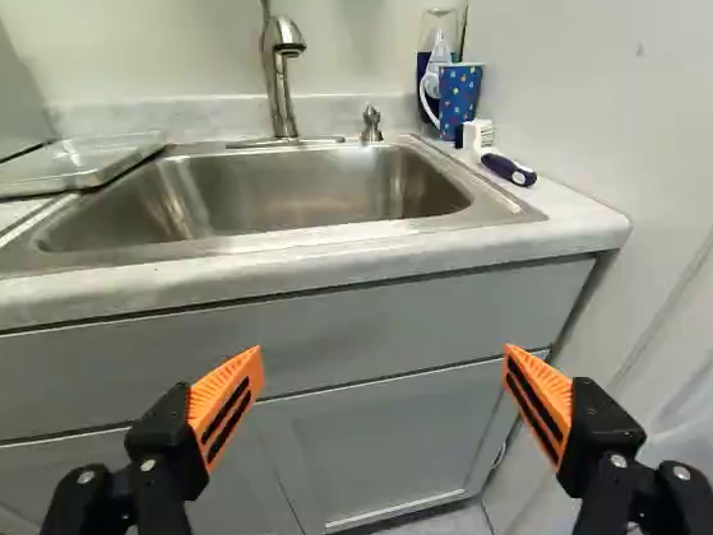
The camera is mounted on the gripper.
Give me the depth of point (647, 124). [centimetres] Roughly 30.9 centimetres.
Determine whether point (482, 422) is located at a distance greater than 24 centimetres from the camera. Yes
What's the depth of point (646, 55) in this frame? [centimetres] That's 30.4 centimetres.
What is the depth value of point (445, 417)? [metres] The camera is 0.476 metres from point (445, 417).
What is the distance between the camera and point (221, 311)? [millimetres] Estimated at 312 millimetres.
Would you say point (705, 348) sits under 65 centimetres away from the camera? Yes
